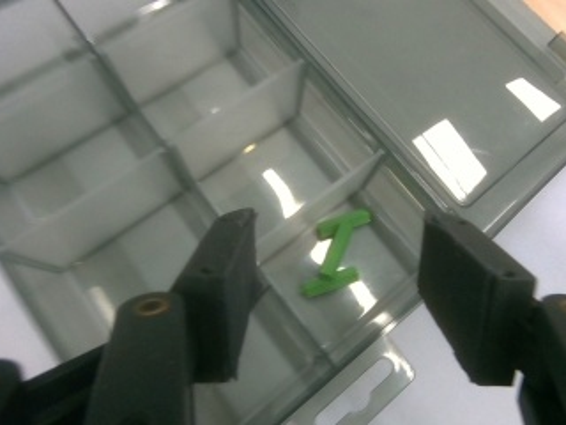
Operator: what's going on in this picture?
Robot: a dark two-fingered gripper is over an open see-through compartment box with a small green i-shaped piece in one of its sections.
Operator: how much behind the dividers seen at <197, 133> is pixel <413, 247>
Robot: 2.8 cm
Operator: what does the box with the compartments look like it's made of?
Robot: clear greyish plastic
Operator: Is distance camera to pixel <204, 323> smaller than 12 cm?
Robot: yes
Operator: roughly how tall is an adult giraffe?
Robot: an adult giraffe is usually around 4.5 to 5.5 metres tall.
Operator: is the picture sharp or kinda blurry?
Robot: a bit soft and blurry
